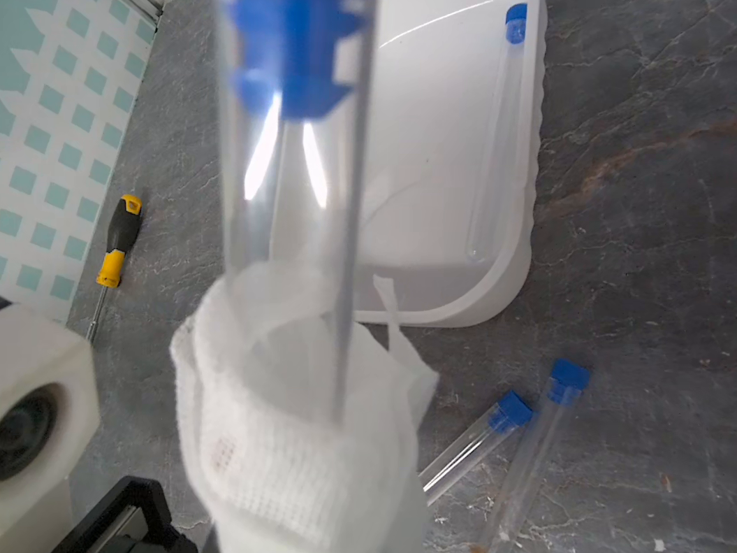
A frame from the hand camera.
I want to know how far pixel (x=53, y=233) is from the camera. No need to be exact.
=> Approximately 0.62 m
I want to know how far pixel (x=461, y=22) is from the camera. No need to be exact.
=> Approximately 0.37 m
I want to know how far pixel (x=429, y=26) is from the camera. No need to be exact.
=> Approximately 0.38 m
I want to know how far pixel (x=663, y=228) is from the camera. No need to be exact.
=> Approximately 0.27 m
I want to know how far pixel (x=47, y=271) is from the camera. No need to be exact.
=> Approximately 0.62 m
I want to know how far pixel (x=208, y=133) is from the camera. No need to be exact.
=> Approximately 0.52 m
